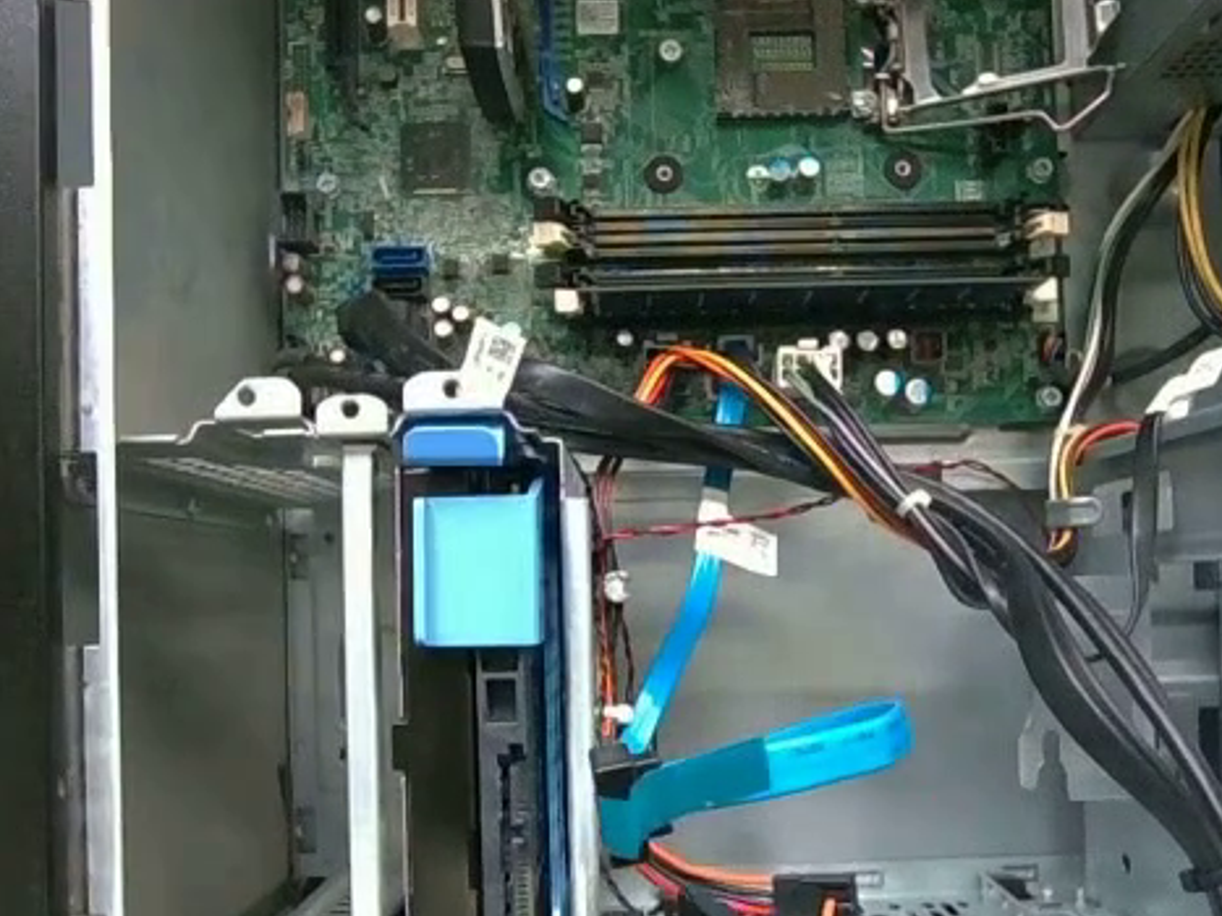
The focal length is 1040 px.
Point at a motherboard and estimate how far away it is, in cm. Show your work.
Position in the image: (600, 137)
Opposite edges: (283, 176), (1061, 176)
Span in the image = 1061 − 283 = 778 px
Physical span ≈ 24.3 cm
Depth = focal length × physical span / span in the image = 1040 × 24.3 / 778 = 32.5 cm
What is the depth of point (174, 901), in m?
0.226
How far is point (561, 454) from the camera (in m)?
0.194
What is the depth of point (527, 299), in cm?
32.2
